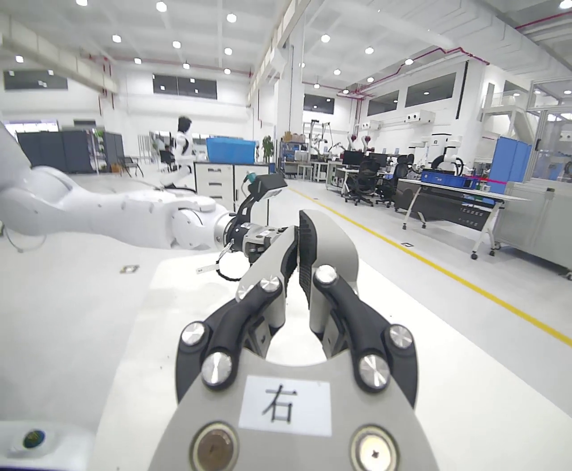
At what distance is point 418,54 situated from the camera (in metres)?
5.381

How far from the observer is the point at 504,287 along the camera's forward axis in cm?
172.2

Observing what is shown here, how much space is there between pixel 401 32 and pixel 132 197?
18.905ft

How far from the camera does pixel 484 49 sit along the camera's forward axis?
13.382 feet

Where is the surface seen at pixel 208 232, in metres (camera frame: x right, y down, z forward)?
(-0.154, 0.022, 0.399)

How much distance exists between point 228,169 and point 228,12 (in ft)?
13.729

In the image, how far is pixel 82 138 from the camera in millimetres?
4726

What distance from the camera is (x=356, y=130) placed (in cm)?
723.1

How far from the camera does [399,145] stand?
662.9 cm

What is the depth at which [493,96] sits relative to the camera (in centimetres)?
496.6

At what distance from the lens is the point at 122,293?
1.518 meters

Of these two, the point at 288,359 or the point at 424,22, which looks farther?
the point at 424,22

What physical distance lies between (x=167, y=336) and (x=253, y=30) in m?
6.260

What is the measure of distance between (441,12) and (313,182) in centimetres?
461.7

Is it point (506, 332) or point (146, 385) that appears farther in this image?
point (506, 332)

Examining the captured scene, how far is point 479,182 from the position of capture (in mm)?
2593

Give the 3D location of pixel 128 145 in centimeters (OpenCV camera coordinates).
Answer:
(-516.7, -237.5, 646.5)

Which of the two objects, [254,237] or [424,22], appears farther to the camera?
[424,22]

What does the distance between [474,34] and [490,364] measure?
241.38 inches

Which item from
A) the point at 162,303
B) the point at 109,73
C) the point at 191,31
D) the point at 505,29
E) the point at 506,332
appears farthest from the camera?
the point at 109,73

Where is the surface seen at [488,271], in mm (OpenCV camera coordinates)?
(1923, 506, 1980)

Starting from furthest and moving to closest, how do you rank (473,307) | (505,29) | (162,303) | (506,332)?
(505,29) → (473,307) → (506,332) → (162,303)

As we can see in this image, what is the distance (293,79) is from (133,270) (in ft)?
16.956
